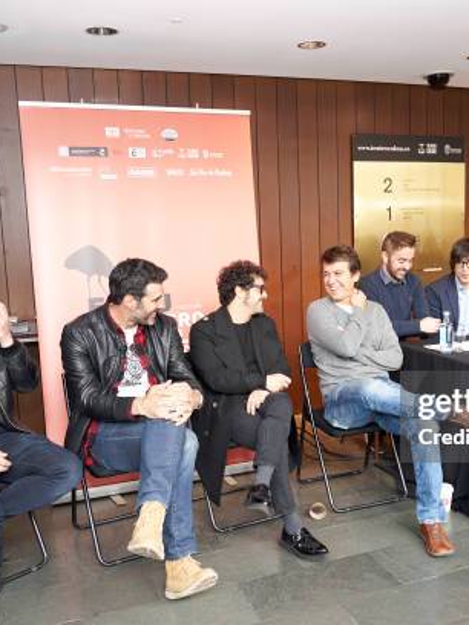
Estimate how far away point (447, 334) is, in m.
3.31
